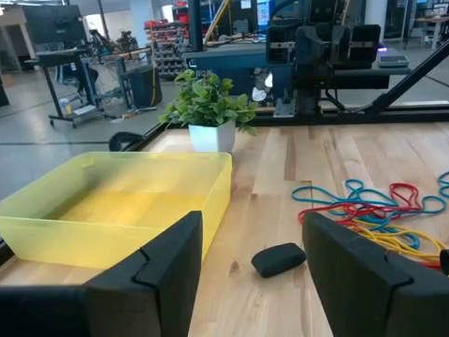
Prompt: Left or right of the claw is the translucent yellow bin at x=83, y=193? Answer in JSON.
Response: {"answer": "left"}

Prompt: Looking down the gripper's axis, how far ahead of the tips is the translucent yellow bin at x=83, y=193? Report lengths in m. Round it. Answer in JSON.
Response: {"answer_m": 0.31}

